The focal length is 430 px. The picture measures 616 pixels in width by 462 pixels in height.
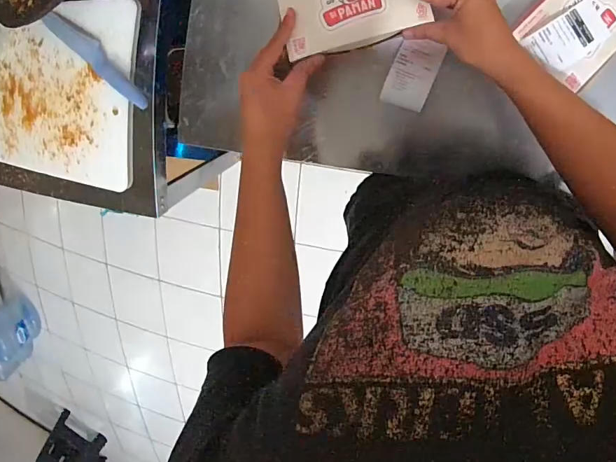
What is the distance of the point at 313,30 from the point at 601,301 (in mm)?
403

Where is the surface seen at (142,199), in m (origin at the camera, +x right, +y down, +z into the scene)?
(-0.274, -0.042, 0.671)

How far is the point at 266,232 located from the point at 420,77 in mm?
269

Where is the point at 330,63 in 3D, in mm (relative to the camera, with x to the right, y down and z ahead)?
(23, -215, 529)

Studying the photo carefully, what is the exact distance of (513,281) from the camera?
0.821ft

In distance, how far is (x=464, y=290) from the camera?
26.0 centimetres

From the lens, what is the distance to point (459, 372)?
0.696 feet

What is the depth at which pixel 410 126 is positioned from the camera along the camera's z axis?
53.9 cm

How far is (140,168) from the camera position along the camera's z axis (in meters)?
0.66

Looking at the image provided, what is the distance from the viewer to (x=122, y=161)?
0.66m

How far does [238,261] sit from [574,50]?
1.500 ft

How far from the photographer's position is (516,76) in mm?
361

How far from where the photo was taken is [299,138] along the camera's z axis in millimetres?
577

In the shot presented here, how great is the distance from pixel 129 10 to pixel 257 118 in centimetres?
32.9

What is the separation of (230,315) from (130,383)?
218.0 centimetres

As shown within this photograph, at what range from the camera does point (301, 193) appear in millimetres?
1504

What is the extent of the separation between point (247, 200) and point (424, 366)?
314 mm

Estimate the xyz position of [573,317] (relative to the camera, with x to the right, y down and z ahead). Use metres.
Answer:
(0.148, 0.055, 0.212)
